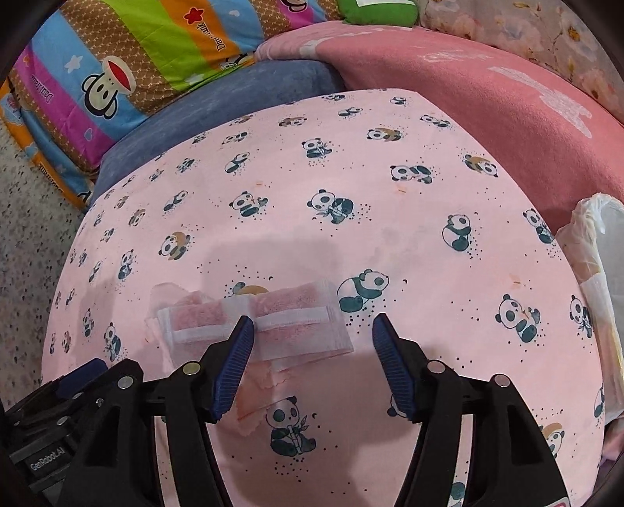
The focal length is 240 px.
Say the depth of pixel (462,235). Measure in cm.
approximately 13.9cm
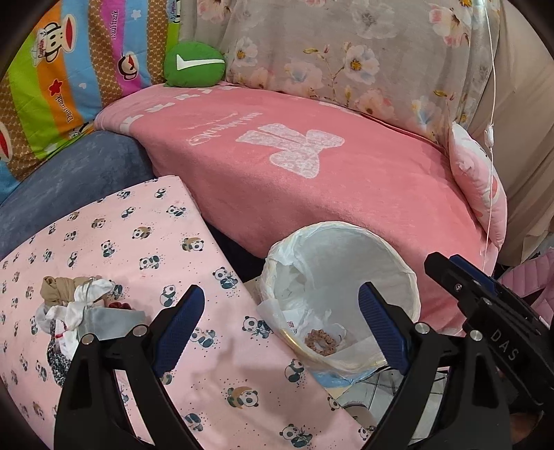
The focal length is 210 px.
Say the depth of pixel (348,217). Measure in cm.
approximately 36.1cm
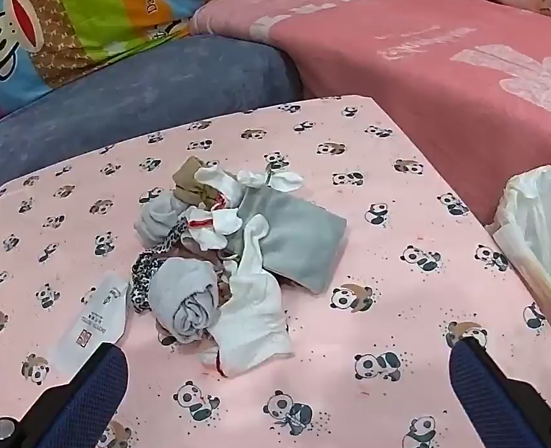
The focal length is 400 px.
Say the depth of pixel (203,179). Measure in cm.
approximately 33.1cm
